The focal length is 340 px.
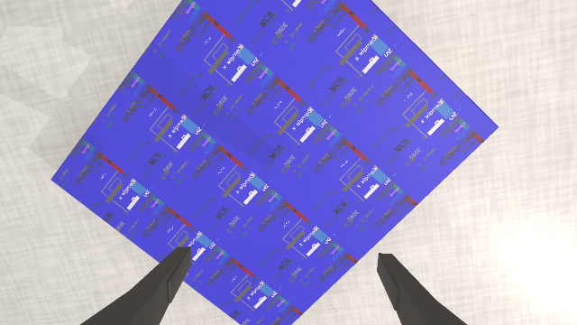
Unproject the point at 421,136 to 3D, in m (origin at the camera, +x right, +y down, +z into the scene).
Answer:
(0.077, -0.015, 0.197)

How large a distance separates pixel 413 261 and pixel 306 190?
99 mm

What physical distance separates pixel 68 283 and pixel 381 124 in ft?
0.825

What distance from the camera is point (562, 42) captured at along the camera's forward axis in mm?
204

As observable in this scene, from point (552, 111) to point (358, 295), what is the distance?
0.175m

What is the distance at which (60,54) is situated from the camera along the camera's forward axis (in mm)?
215

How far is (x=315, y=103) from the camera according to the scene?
0.195 m

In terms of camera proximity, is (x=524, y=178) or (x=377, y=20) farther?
(x=524, y=178)

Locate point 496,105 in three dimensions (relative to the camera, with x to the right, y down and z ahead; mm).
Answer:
(130, -36, 214)

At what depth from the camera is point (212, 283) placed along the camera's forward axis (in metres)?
0.224

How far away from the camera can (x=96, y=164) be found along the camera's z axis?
0.208m

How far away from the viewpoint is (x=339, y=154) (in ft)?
0.661

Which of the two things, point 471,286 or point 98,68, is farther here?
point 471,286

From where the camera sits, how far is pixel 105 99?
0.221m

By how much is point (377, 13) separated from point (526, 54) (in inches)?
3.96

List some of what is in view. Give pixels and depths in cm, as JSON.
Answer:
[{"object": "box", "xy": [271, 146], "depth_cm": 20.2}]

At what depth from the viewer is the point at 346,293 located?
0.248 meters

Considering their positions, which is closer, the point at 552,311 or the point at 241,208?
the point at 241,208
